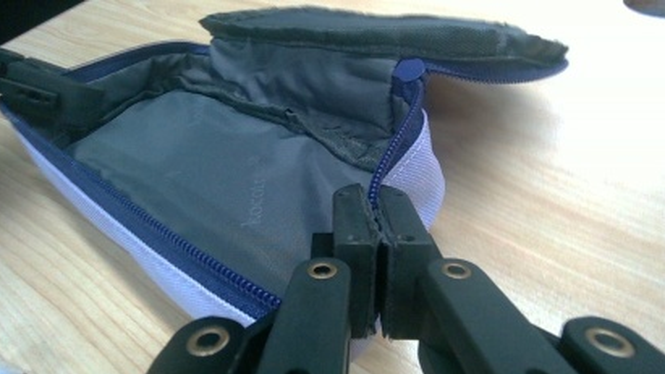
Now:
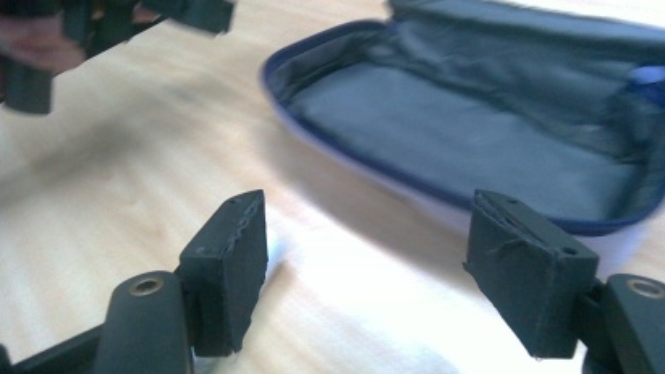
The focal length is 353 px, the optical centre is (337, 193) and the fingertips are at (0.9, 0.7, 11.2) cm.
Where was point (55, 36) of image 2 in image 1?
out of view
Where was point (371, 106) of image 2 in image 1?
[163, 143]
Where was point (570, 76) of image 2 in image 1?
[347, 82]
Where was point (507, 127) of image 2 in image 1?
[293, 153]
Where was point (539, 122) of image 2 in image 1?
[325, 142]
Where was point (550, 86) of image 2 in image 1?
[335, 95]
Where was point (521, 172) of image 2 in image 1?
[294, 213]
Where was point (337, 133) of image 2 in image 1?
[112, 186]
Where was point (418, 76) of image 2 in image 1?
[221, 102]
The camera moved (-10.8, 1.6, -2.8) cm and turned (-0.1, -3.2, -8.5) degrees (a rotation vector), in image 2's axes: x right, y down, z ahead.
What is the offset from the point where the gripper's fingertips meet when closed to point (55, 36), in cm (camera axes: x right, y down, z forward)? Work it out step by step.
In image 1: out of view, so can't triangulate
Depth by eye: about 20.6 cm
Right of the camera: about -16.6 cm
Down from the camera: about -9.3 cm
From the fingertips = (right, down, depth) - fingertips = (-16.6, -9.3, 20.6) - (0.9, 0.7, 11.2) = (-17.5, -10.0, 9.4) cm
Would closing now pinch that exact spot? no
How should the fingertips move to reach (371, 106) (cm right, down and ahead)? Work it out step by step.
In image 1: (163, 143)
Lens distortion: small
Without the rotation = (163, 143) rotated by (0.1, 3.2, 8.5) degrees = (196, 120)
Disparity in x = 196 - 371 = -175 px
Pixels from centre = 196 - 337 = -141 px
Depth = (focal length * move right - pixels from centre * move ahead) / disparity = (353 * (-10.8) - (-141) * (-2.8)) / (-175) = (-3812.4 - 394.8) / (-175) = -4207.2 / (-175) = 24.0 cm
Right of the camera = (x - centre x) * depth / focal length = (371 - 337) * 24.0 / 353 = 2.3 cm
Down from the camera = (y - centre y) * depth / focal length = (106 - 193) * 24.0 / 353 = -5.9 cm
From the fingertips = (right, down, depth) - fingertips = (2.3, -5.9, 24.0) - (0.9, 0.7, 11.2) = (1.4, -6.6, 12.8) cm
Would closing now pinch that exact spot? no
